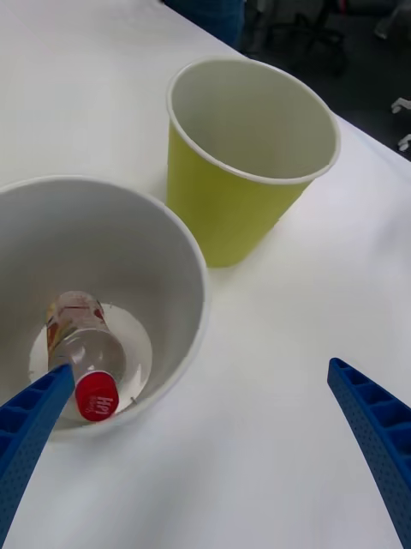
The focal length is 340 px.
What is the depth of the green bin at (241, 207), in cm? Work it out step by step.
Real size ≈ 19.1 cm
Opposite edges: (170, 91), (289, 206)
Size in pixels = sqrt((289 - 170)^2 + (206 - 91)^2) = 165 px
Depth = focal length * real size / size in pixels = 340 * 19.1 / 165 = 39.4 cm
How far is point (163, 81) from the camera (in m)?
0.716
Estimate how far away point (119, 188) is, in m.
0.308
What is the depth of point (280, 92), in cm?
45.2
